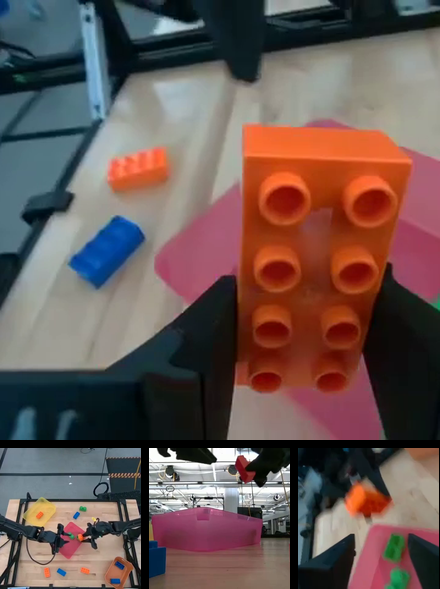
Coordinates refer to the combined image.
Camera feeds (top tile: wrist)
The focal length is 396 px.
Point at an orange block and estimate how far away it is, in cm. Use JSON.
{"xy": [323, 271], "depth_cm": 8.7}
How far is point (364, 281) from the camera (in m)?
0.086
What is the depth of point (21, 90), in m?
0.673
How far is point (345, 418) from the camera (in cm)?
24.3
